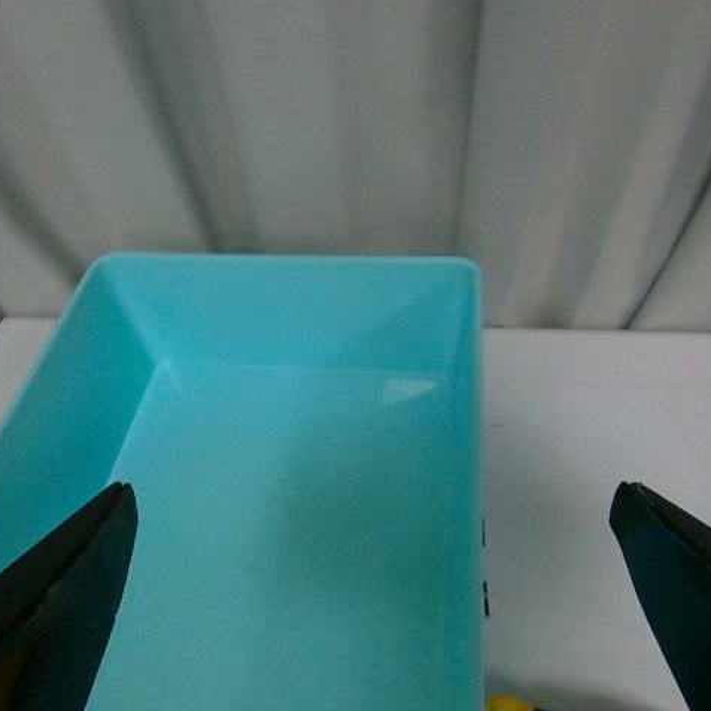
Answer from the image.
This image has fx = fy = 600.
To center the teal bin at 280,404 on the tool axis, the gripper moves 1.2 in left and 6.6 in down.
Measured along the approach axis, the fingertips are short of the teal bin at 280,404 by 10.7 in.
